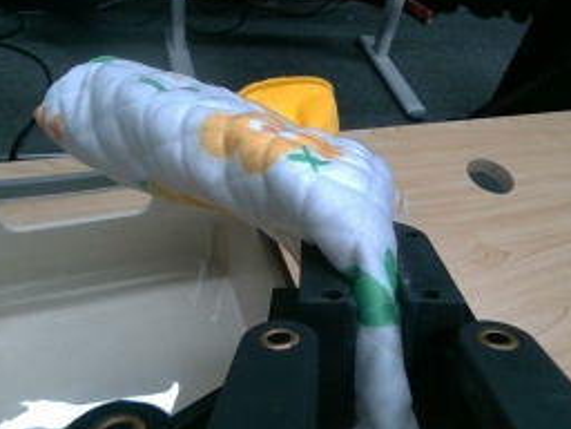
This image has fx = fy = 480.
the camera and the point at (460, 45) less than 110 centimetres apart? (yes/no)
No
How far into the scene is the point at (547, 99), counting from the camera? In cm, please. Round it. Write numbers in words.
One hundred thirty-nine centimetres
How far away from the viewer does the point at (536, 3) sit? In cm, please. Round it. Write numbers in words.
Two hundred thirty centimetres
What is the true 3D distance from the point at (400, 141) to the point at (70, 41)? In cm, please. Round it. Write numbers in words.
One hundred thirty-four centimetres
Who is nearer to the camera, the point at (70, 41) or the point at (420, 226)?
The point at (420, 226)
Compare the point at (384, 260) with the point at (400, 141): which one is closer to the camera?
The point at (384, 260)
